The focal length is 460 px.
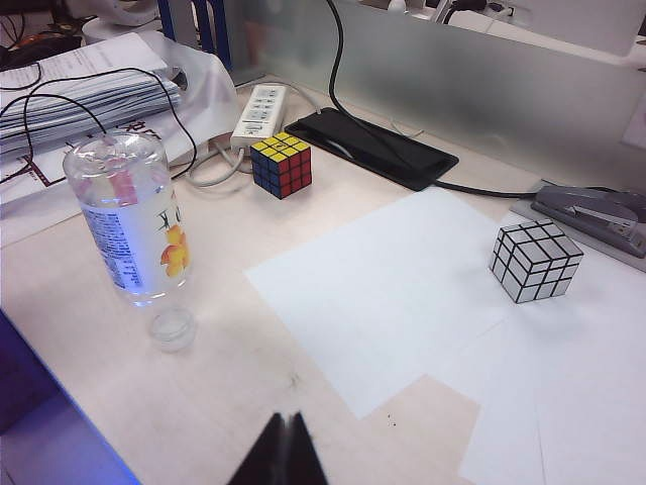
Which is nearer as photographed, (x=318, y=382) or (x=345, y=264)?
(x=318, y=382)

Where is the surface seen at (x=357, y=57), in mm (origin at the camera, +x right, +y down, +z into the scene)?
(48, -306, 766)

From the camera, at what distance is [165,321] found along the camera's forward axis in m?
0.46

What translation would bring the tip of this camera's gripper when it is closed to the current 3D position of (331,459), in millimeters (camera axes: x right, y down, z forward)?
(11, 132, 263)

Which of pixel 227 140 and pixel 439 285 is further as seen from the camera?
pixel 227 140

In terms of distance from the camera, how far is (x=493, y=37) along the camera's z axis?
1.987 ft

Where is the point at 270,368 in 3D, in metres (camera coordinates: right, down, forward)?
(-0.054, 0.116, 0.419)

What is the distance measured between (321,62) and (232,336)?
567 millimetres

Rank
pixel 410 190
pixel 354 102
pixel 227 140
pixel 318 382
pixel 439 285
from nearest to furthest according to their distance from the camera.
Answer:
pixel 318 382
pixel 439 285
pixel 410 190
pixel 227 140
pixel 354 102

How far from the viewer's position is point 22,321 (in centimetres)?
45.7

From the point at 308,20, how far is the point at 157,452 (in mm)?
702

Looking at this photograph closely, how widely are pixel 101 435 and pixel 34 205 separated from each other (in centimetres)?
34.4

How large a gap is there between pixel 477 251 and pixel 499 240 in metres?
0.05

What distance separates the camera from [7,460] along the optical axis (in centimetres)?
120.2

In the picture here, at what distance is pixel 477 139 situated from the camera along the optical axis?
0.69 m

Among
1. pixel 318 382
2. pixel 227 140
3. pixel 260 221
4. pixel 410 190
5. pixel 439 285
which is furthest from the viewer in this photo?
pixel 227 140

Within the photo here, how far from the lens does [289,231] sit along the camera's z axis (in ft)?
1.84

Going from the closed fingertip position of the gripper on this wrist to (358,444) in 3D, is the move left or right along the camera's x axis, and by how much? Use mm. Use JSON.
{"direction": "right", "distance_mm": 33}

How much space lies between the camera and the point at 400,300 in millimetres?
479

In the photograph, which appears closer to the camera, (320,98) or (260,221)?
(260,221)

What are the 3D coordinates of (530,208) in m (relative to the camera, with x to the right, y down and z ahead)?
(0.259, -0.041, 0.592)

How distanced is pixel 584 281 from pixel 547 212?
0.11 meters

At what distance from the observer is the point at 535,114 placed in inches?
24.36

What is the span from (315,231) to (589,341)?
31.1 centimetres

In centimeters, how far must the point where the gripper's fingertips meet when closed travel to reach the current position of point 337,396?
31.8

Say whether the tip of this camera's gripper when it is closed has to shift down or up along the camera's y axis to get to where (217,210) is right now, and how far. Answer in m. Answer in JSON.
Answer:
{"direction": "up", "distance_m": 0.076}

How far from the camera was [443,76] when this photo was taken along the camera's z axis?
0.68 m
